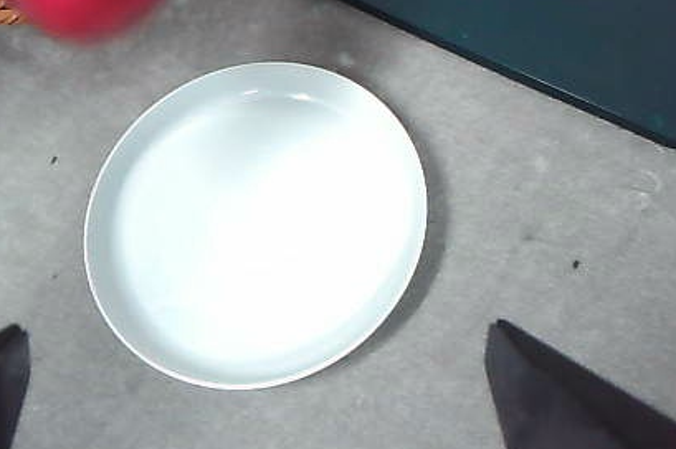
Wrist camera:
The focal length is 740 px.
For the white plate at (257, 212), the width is 18.5 centimeters.
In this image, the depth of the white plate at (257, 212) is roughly 40.8 centimeters.
